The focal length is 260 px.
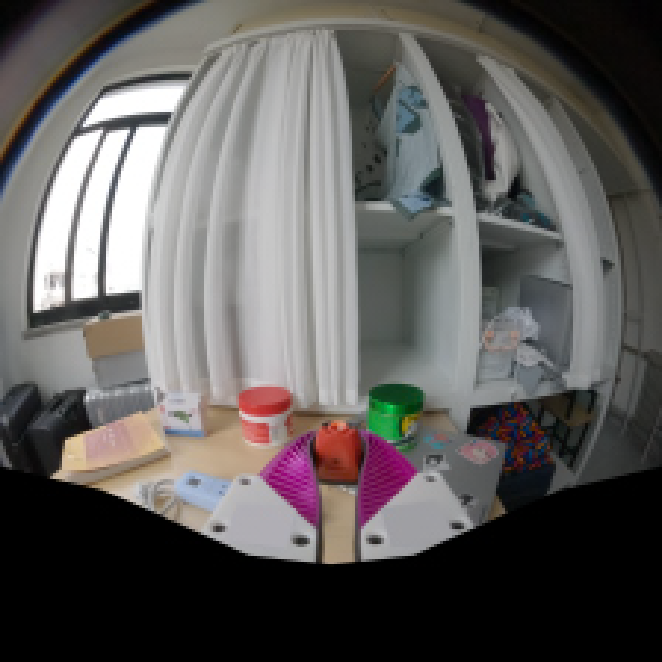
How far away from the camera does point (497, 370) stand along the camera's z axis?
1.772 ft

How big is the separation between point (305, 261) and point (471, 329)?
37.2 cm

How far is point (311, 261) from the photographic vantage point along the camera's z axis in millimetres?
475

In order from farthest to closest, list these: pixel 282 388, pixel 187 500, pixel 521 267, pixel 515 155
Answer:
pixel 521 267
pixel 515 155
pixel 282 388
pixel 187 500

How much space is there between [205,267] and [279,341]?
211 mm

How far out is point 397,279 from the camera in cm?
111.8

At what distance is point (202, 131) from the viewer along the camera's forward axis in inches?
17.25

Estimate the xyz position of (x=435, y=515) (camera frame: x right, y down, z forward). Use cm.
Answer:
(3.5, 6.3, 6.5)

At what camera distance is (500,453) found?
31.1 centimetres

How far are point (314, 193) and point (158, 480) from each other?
0.553 m

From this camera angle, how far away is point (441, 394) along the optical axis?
524 mm

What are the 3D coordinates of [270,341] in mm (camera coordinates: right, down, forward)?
(-120, 21, 499)

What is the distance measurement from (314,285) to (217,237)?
0.225 m

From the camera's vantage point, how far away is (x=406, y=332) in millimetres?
1099

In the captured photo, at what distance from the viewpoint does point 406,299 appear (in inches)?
42.23

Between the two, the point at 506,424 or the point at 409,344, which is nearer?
the point at 506,424

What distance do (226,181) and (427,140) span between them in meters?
0.530

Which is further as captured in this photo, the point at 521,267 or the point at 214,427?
the point at 521,267

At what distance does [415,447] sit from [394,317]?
819 millimetres

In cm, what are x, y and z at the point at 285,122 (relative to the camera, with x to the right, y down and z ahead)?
(-10.3, -46.3, 42.7)

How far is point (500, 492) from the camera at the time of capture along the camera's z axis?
1.515 ft

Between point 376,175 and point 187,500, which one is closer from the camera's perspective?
point 187,500

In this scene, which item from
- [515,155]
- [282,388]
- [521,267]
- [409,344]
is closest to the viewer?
[282,388]
